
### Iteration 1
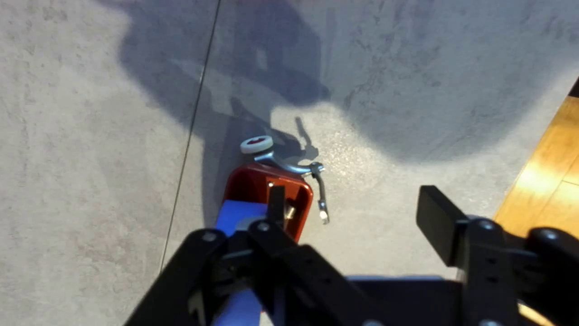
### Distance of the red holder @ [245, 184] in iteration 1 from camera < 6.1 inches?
Nope


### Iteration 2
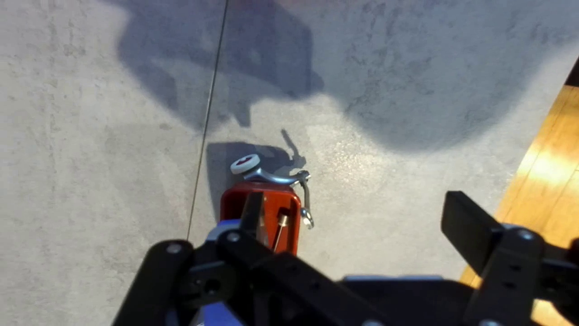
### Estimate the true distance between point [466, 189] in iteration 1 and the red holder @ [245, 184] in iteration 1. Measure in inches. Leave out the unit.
6

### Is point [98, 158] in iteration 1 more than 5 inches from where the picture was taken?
Yep

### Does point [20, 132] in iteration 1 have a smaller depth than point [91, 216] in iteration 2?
Yep

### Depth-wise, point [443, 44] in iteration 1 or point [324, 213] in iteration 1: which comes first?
point [443, 44] in iteration 1

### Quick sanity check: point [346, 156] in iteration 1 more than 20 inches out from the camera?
Nope

